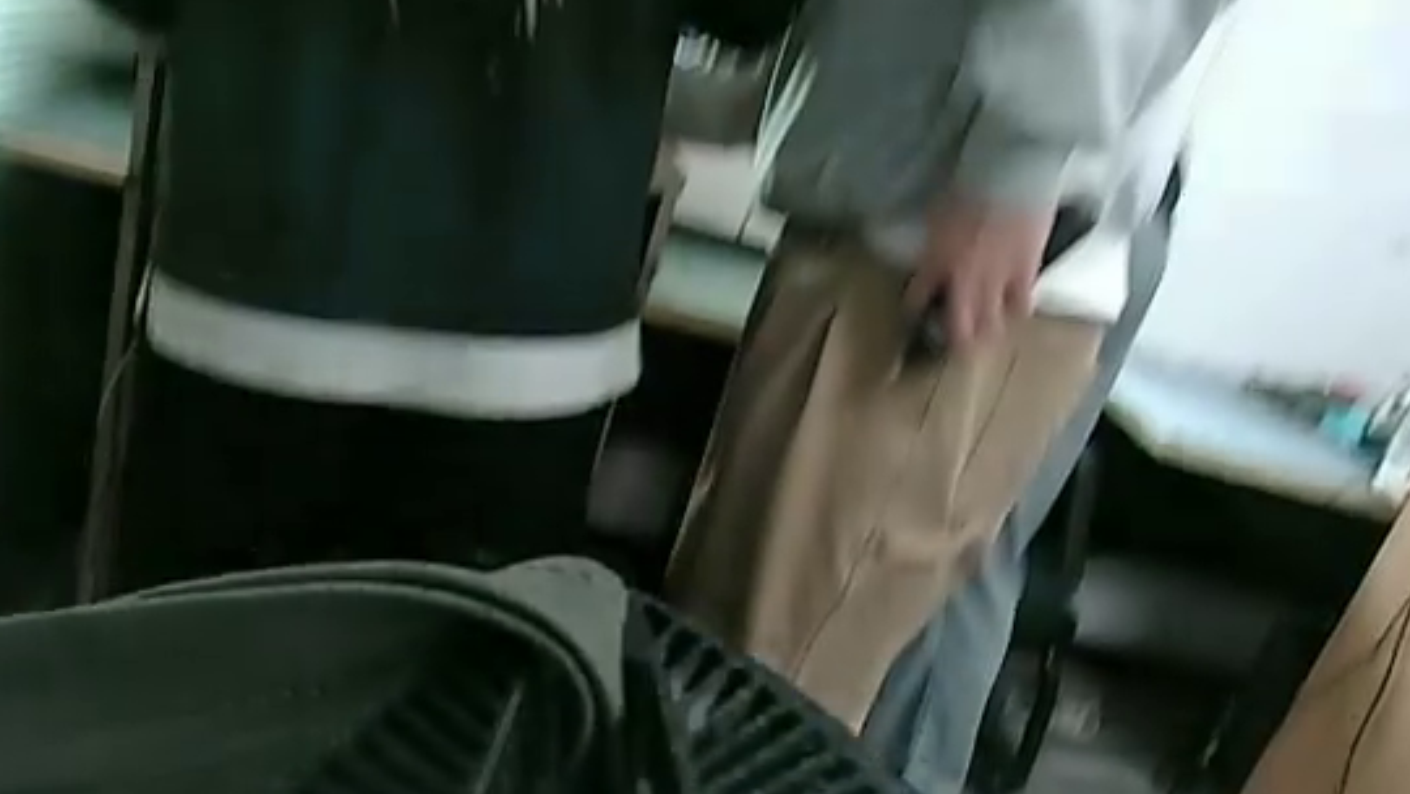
real length of the sleeve cuff at (1009,168) (inches) = 3
range to the sleeve cuff at (1009,168) (inches) = 32
